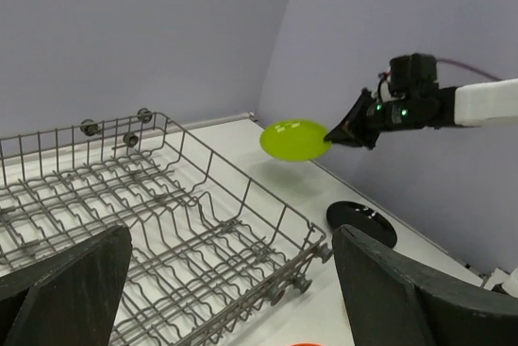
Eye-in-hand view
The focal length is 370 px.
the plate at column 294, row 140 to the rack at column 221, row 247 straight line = 27.8 centimetres
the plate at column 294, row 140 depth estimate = 75.6 centimetres
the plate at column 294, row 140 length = 12.7 centimetres
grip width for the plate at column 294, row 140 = 8.8 centimetres
